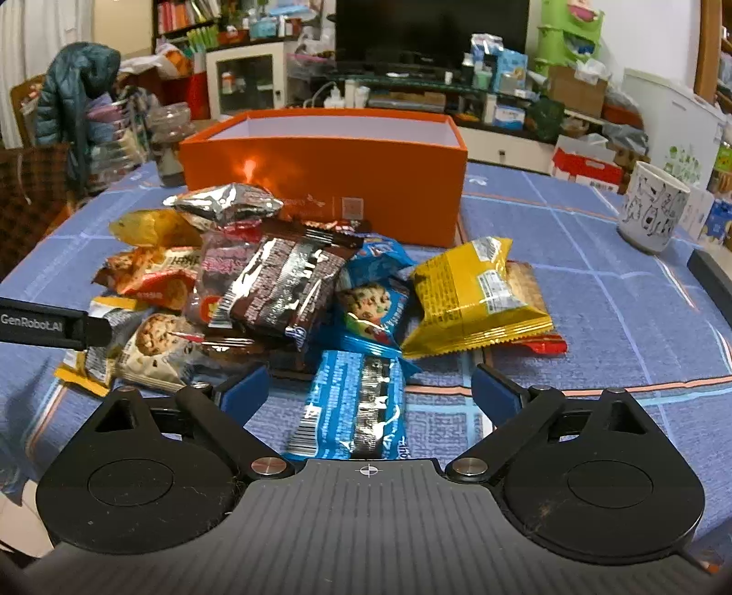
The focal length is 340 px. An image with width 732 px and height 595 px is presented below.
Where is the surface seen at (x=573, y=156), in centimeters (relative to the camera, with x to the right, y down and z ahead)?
(88.3, -57.5, 124.8)

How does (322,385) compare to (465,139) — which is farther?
(465,139)

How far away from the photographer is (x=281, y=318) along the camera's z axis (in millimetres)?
177

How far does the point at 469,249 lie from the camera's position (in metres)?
0.245

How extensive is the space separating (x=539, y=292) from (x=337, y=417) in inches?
7.19

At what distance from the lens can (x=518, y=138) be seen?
138.9 cm

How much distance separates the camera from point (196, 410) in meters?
0.074

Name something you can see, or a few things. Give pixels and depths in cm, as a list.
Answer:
- blue cookie packet (355, 410): 17.1 cm
- mug (652, 213): 33.3 cm
- orange box (320, 170): 30.0 cm

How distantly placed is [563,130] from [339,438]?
1.741 metres

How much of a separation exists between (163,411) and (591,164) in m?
1.671

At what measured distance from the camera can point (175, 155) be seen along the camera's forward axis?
440 mm

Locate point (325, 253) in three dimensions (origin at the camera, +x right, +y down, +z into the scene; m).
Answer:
(-0.028, -0.020, 0.202)

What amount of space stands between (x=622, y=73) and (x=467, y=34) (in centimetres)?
106.6

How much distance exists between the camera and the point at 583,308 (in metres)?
0.275

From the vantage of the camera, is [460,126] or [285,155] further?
[460,126]

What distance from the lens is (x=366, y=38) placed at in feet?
4.885

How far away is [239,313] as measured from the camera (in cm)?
17.8

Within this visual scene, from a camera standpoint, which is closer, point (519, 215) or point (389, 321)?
point (389, 321)
